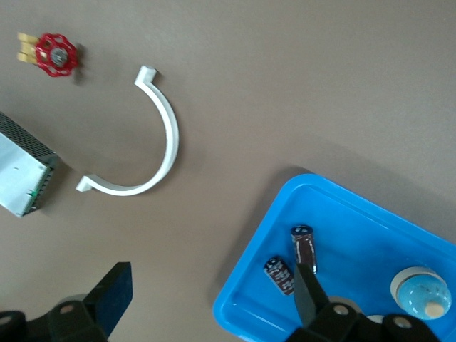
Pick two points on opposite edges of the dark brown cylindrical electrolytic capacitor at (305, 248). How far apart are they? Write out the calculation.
True size ≈ 2.5 cm
Edges: (295, 250), (314, 248)
Size in the image = sqrt((314 - 295)^2 + (250 - 248)^2) = 19 px
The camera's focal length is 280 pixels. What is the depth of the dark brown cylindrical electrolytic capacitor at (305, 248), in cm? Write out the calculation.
Depth = focal length * true size / size in the image = 280 * 2.5 / 19 = 36.8 cm
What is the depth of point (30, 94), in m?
0.389
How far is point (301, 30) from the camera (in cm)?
31.9
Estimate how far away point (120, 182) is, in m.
0.401
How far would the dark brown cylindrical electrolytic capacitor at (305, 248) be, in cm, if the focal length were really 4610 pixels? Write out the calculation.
Depth = focal length * true size / size in the image = 4610 * 2.5 / 19 = 606.6 cm
